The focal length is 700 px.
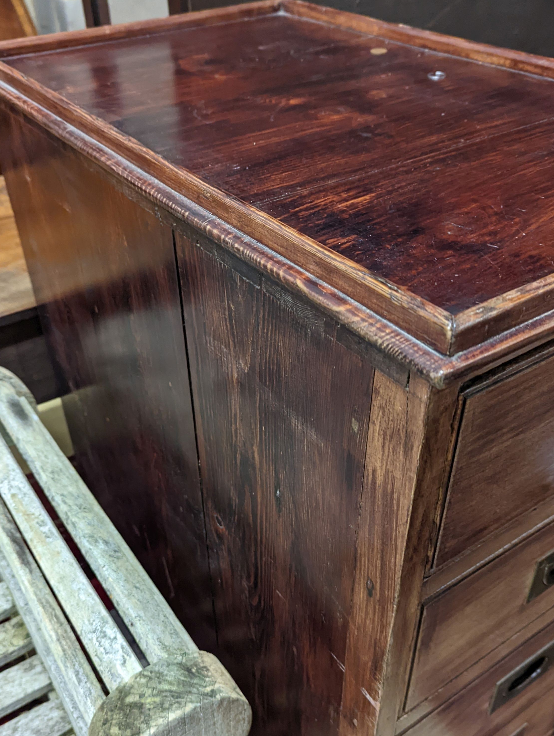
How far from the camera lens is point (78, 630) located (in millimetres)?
681

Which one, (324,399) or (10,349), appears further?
(10,349)

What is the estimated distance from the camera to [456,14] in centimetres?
124

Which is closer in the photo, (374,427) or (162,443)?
(374,427)

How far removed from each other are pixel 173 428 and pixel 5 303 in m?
0.61

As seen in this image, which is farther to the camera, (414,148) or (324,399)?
(414,148)

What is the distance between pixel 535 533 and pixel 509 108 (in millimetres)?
425

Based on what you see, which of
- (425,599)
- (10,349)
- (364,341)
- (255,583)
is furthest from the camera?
(10,349)

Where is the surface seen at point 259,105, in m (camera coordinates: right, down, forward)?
(-0.02, -0.28, 0.77)

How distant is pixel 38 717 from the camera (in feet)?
3.00

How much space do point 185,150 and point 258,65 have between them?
0.31 meters

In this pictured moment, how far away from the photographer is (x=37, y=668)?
97 cm

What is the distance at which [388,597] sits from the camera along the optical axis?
1.76 feet

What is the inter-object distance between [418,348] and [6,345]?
1.02 meters

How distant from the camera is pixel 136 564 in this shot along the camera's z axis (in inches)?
30.7

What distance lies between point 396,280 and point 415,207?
0.12 m

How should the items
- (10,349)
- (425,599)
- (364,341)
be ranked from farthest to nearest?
(10,349) → (425,599) → (364,341)

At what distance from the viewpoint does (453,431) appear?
465 mm

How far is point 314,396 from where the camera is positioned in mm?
540

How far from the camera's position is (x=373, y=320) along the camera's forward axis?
0.44m

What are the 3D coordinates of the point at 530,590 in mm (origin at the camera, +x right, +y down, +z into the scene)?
(255, 224, 701)

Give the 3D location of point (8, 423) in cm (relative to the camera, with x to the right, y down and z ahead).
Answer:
(-39, 8, 100)

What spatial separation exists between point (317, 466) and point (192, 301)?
196mm
